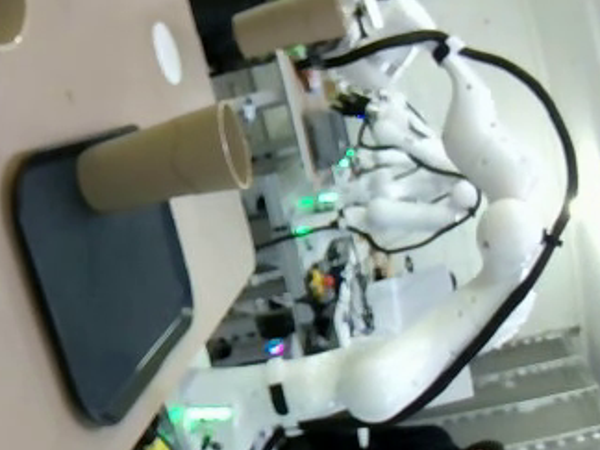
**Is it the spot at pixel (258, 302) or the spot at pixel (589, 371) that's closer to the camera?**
The spot at pixel (258, 302) is nearer.

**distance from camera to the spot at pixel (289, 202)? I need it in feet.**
9.4 feet from the camera.

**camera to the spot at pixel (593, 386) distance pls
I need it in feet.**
16.9 feet, roughly.

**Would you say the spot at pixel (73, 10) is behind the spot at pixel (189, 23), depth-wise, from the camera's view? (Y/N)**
N.

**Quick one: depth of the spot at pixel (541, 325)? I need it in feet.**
It's 17.6 feet away.

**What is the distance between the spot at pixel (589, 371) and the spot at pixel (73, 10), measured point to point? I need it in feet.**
Somewhere around 18.3 feet.

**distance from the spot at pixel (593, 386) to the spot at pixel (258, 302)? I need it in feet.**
Around 11.7 feet, point to point.

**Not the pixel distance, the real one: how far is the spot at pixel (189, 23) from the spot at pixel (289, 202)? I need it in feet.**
Just about 5.6 feet.

